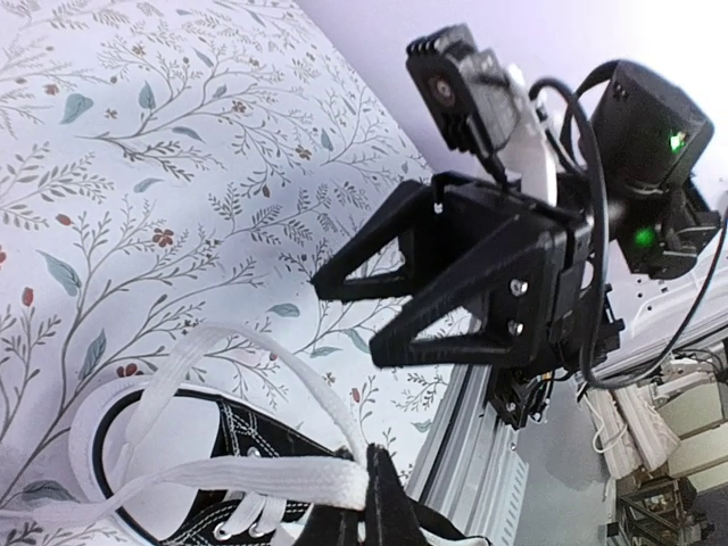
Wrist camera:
| left-right and up-down from the tool axis to the sneaker at 142,471 | Left 3 inches, down 1 inch. |
